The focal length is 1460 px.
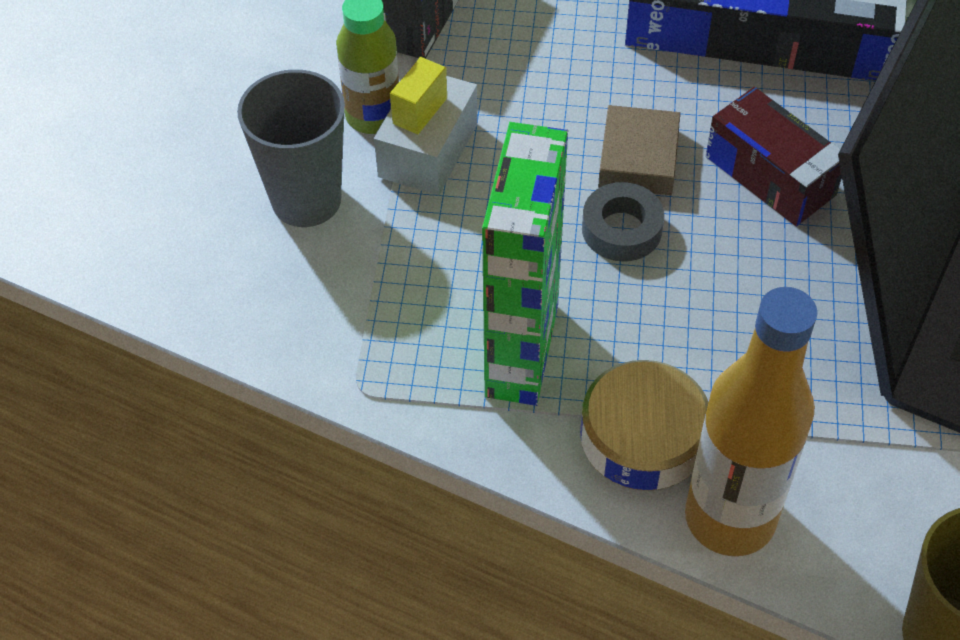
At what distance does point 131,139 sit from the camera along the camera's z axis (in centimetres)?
115.1

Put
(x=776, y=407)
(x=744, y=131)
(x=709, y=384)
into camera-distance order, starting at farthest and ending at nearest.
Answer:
1. (x=744, y=131)
2. (x=709, y=384)
3. (x=776, y=407)

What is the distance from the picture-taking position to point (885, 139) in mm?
886

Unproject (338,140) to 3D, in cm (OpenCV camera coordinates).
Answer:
(-10.0, -12.7, 103.7)

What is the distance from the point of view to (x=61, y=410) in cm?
171.8

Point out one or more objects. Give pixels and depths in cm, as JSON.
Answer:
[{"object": "bottle", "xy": [754, 431], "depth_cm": 82.1}, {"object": "block", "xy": [431, 145], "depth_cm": 108.2}]

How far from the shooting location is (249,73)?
119.1 centimetres

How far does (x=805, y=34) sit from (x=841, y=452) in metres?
0.355

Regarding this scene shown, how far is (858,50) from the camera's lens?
1.151m

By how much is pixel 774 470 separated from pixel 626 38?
1.544ft

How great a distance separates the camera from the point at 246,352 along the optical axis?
1.034m

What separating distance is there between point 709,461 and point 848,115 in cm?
40.5

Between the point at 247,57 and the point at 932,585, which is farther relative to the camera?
the point at 247,57

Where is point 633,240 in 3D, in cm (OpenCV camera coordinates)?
(11.1, -5.8, 106.0)

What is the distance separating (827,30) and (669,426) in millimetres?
381

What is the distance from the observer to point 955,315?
1028 millimetres

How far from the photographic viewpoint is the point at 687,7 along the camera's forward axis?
3.783 ft

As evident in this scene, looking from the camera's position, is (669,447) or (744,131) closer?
(669,447)
